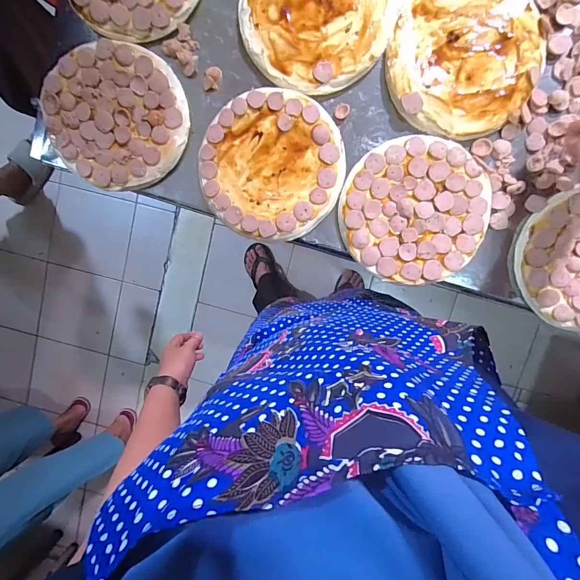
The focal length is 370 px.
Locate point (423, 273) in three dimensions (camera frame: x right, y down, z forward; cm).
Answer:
(18.5, -2.3, 50.9)

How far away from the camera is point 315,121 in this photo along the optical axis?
19.93 inches

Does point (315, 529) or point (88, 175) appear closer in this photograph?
point (315, 529)

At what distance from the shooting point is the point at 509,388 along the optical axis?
1.35m

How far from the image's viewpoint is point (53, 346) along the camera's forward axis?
5.072 ft

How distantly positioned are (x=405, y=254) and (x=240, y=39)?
0.39m

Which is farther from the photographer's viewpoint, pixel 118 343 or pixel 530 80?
pixel 118 343

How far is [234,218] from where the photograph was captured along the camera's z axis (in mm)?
527

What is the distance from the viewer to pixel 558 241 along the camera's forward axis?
489 mm

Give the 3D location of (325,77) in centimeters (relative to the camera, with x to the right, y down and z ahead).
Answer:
(4.9, -29.2, 50.3)

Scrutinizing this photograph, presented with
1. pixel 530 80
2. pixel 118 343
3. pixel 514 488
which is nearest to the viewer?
pixel 514 488

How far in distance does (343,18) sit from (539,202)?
0.36 metres

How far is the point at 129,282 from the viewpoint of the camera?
144.2 centimetres

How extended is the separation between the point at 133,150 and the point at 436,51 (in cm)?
43.9

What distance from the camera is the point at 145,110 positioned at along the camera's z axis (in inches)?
20.69

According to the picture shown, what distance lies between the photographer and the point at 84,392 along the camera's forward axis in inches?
63.73

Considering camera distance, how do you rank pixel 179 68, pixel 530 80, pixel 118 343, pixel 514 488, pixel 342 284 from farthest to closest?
pixel 118 343, pixel 342 284, pixel 179 68, pixel 530 80, pixel 514 488

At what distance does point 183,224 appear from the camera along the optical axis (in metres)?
1.38

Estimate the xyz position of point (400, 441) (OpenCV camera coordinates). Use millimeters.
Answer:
(48, 67, 161)

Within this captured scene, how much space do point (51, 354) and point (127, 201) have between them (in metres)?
0.73

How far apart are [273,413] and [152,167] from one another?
45.4cm

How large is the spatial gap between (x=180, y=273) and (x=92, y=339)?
52.6cm

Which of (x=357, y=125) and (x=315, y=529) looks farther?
(x=357, y=125)
